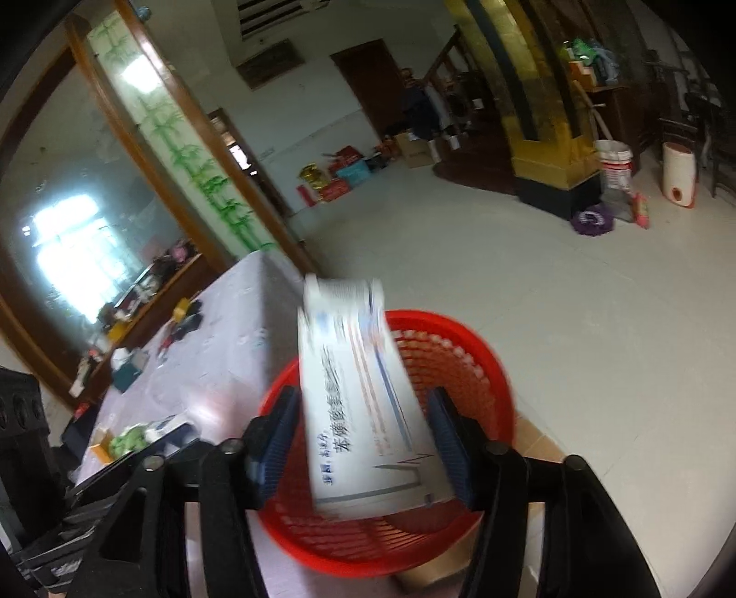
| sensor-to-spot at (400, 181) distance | 3040 millimetres |
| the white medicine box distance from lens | 117 millimetres |
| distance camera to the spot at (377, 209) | 2723 millimetres |
